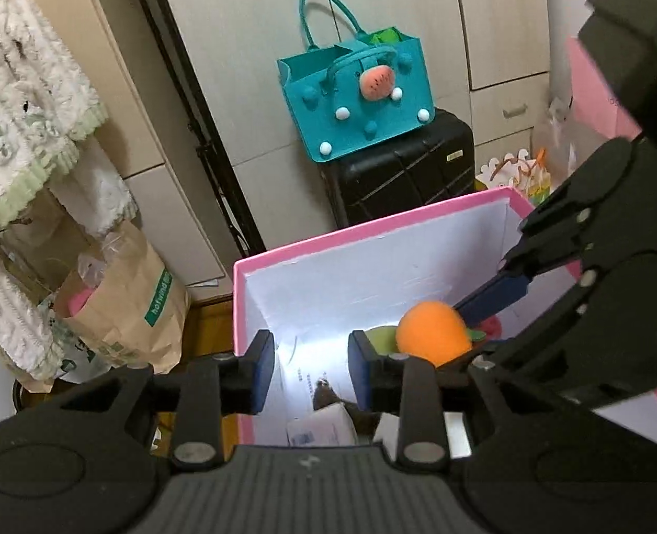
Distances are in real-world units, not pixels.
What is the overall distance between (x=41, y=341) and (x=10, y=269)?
1.844ft

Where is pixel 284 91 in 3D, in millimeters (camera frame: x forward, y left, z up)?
(663, 78, 321)

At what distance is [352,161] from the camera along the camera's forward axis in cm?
78.7

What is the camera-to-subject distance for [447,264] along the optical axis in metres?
0.285

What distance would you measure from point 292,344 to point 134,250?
0.758 m

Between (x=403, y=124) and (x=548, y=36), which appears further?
(x=548, y=36)

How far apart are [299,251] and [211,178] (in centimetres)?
101.1

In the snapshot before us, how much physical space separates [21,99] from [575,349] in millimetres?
883

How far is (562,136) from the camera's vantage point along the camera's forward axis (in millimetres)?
1013

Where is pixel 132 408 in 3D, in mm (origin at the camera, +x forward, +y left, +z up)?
(73, 42, -31)

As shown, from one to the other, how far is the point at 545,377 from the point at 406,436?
0.075 meters

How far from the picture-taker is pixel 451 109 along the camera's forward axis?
1.000 meters

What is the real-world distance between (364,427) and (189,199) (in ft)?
3.178

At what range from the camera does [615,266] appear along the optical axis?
0.362ft

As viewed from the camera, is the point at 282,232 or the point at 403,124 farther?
the point at 282,232

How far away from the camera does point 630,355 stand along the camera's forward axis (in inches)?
3.27

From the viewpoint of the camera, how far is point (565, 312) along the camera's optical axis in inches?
4.72

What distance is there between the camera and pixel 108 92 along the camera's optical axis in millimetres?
797

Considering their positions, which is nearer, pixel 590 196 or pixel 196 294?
pixel 590 196

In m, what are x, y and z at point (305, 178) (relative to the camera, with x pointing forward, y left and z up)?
(1.002, 0.060, 0.230)

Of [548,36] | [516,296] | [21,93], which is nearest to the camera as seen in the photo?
[516,296]

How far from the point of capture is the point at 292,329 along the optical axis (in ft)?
0.989

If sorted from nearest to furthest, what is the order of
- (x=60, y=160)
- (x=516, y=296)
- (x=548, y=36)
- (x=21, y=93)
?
(x=516, y=296), (x=21, y=93), (x=60, y=160), (x=548, y=36)
